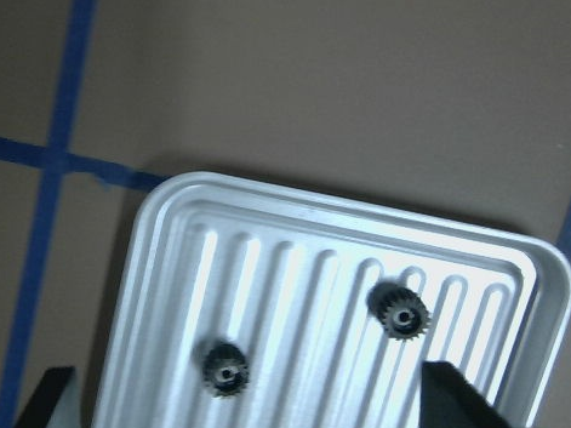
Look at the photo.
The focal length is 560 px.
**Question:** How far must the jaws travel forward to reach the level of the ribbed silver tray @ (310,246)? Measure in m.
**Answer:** around 0.095 m

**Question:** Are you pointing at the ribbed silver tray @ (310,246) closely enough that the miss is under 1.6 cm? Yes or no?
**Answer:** no

